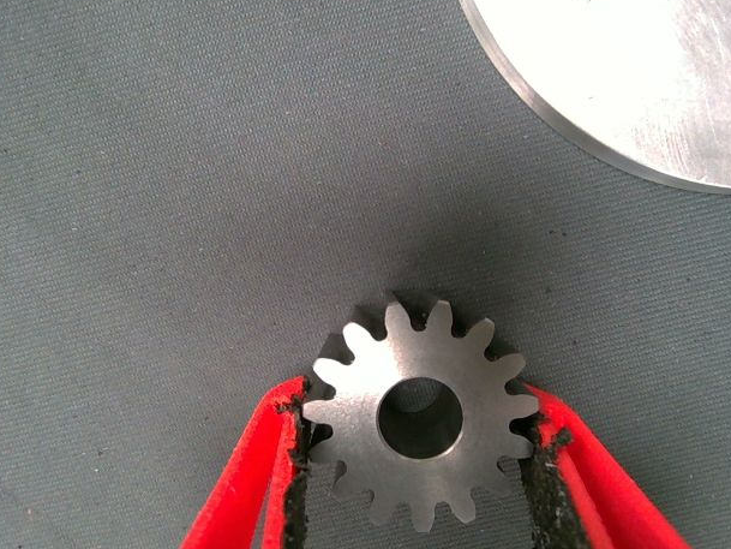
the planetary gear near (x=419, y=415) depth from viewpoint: 9.4 cm
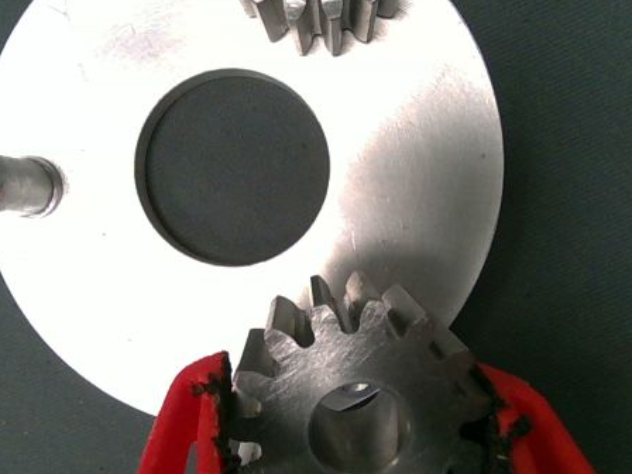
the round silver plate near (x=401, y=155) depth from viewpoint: 13.8 cm
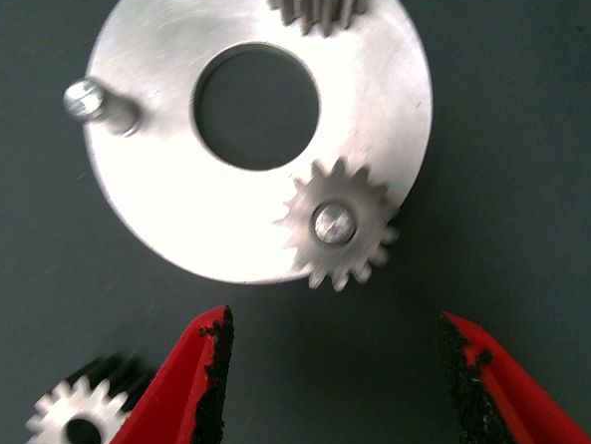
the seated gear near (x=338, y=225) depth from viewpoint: 12.5 cm
